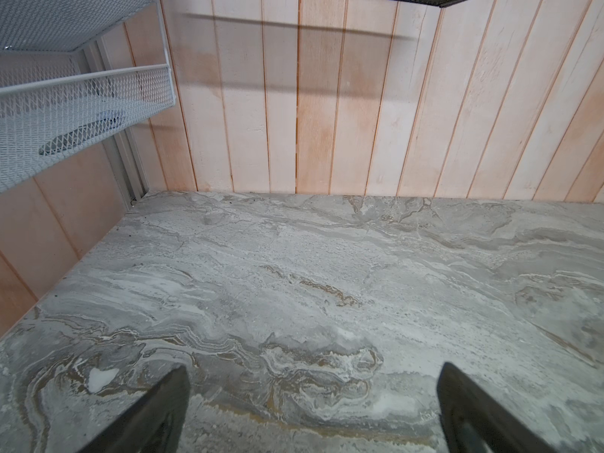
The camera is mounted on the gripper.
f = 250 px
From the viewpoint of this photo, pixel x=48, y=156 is 20 cm away.
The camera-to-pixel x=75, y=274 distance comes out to 29 cm.
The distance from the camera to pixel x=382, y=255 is 33 cm.
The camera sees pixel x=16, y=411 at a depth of 19 cm.
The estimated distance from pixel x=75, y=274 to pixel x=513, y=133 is 67 cm.
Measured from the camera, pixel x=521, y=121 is 42 cm away.
